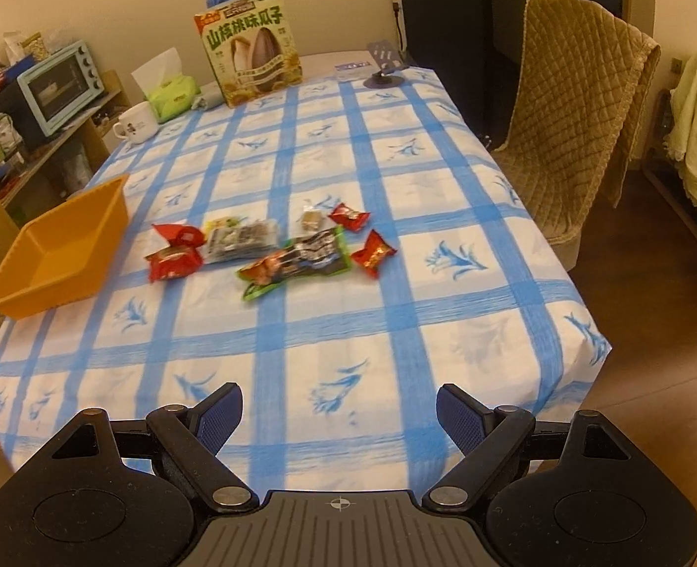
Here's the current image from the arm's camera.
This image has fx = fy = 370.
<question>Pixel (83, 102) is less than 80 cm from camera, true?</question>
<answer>No</answer>
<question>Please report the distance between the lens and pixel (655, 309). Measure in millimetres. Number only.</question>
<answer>1059</answer>
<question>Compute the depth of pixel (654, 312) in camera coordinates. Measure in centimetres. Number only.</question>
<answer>105.1</answer>
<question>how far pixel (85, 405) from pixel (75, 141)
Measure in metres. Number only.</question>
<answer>1.352</answer>
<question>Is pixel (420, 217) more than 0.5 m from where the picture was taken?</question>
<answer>No</answer>
